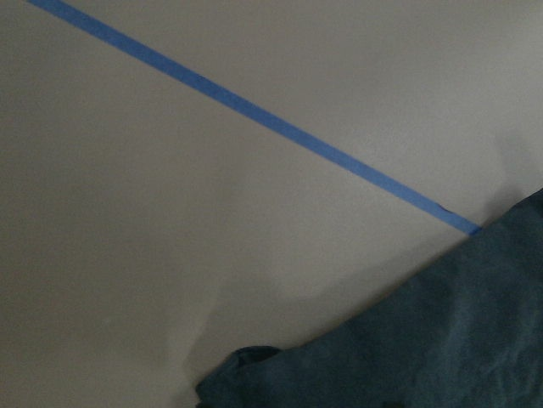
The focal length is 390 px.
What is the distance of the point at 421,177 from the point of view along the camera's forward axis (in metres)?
0.285

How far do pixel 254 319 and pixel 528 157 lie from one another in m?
0.268

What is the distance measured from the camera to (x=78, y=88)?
21.4cm

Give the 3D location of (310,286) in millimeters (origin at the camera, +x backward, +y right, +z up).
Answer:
(-244, 24, -49)

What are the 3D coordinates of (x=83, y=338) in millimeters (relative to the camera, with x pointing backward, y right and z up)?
(-199, -95, -67)

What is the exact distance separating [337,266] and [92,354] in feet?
0.484

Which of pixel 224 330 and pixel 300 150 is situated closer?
pixel 224 330

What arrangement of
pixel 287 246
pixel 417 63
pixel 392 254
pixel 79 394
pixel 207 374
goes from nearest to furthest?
1. pixel 79 394
2. pixel 207 374
3. pixel 287 246
4. pixel 392 254
5. pixel 417 63

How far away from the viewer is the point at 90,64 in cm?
21.8

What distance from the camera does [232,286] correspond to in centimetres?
22.8

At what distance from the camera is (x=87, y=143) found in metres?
0.212

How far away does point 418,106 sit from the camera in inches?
11.59

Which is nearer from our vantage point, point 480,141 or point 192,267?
point 192,267

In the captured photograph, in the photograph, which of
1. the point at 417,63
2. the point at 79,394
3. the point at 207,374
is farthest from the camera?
the point at 417,63

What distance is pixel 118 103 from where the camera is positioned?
8.66 inches

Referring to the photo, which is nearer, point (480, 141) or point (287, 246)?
point (287, 246)

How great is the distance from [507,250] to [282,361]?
0.191 metres

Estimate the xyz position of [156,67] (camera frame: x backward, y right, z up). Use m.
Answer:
(-0.231, -0.068, 0.081)

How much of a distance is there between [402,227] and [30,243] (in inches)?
8.85

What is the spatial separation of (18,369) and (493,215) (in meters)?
0.322

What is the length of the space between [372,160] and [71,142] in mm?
186

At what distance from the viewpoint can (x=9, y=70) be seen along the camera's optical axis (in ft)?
0.666

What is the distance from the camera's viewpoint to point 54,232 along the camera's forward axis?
202mm
